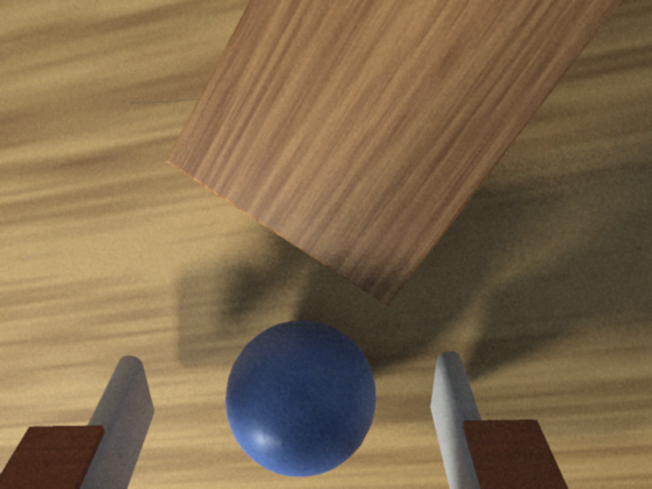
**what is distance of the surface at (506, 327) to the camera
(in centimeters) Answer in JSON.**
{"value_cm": 14.7}

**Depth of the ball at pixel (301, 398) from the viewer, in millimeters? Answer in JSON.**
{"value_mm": 120}

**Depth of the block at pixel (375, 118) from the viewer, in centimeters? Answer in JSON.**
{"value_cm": 10.2}

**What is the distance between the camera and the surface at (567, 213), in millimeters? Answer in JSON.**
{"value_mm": 136}

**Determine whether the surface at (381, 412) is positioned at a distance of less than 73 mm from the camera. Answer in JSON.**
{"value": false}

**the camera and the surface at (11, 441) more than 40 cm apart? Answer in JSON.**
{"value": false}

